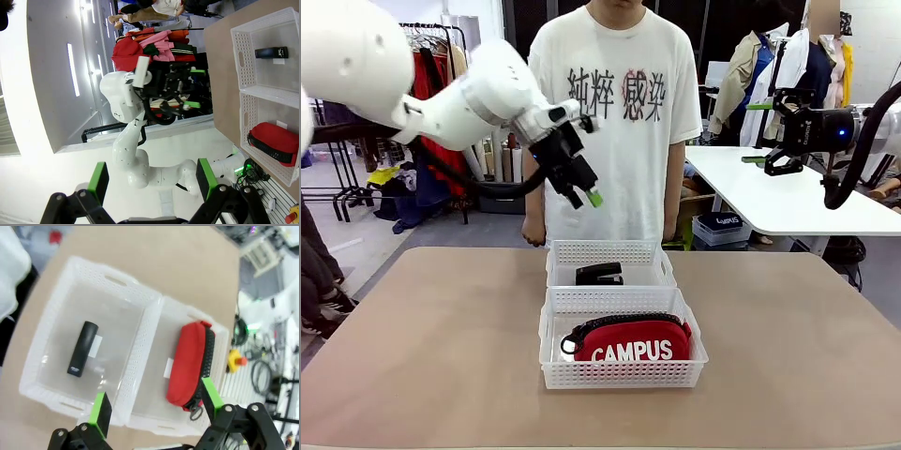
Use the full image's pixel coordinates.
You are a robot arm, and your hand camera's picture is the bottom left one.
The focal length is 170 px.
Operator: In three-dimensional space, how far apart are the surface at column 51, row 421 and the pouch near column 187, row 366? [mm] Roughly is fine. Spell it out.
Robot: Three hundred thirty-seven millimetres
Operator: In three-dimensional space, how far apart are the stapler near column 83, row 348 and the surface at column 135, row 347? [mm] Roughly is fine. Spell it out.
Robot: One hundred seventeen millimetres
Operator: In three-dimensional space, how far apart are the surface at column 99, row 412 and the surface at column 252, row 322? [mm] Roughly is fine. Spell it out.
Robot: Seven hundred eighty-three millimetres
